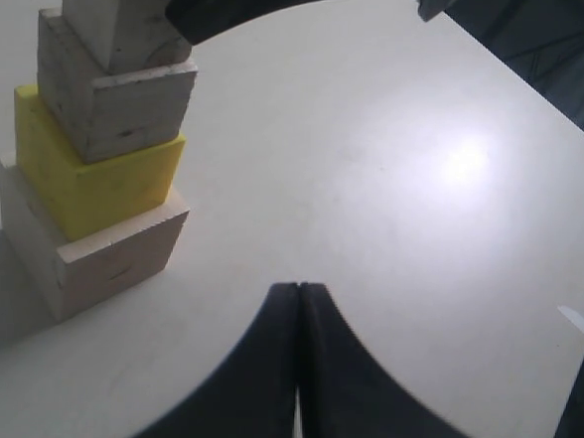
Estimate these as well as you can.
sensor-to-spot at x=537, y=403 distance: 17 in
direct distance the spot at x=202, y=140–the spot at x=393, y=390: 16 in
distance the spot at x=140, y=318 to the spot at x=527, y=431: 13 in
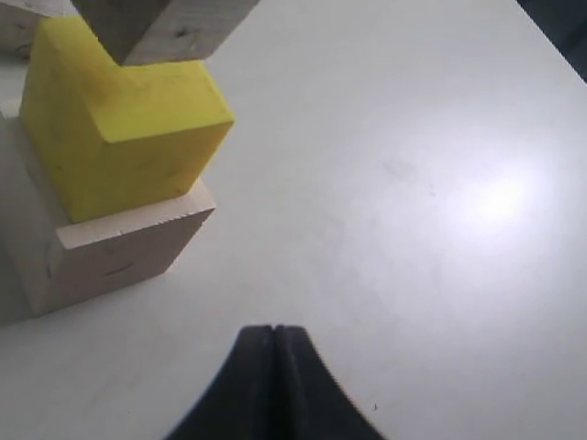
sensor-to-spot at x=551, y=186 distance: 25 in
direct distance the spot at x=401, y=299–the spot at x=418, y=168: 6 in
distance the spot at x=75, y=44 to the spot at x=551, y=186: 22 in
